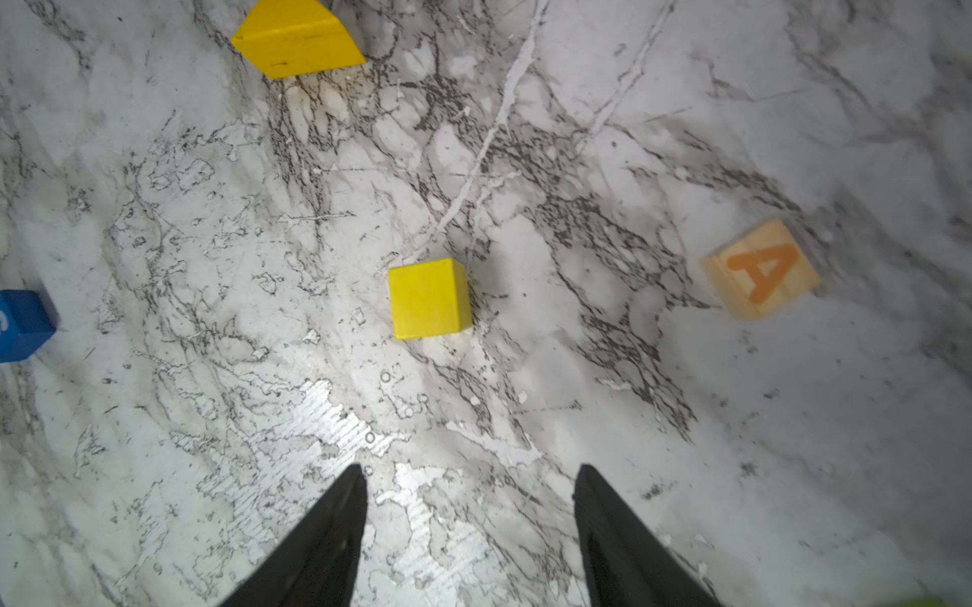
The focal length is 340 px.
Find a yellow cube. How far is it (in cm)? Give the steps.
Location: (430, 289)
Endpoints: (425, 263), (434, 335)
Apparent span = √((434 − 425)² + (335 − 263)²) = 73 px
Physical span ≈ 2.9 cm
Depth = focal length × physical span / apparent span = 340 × 2.9 / 73 = 13.5 cm
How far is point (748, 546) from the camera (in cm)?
14.9
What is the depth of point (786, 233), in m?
0.14
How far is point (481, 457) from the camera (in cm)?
16.8
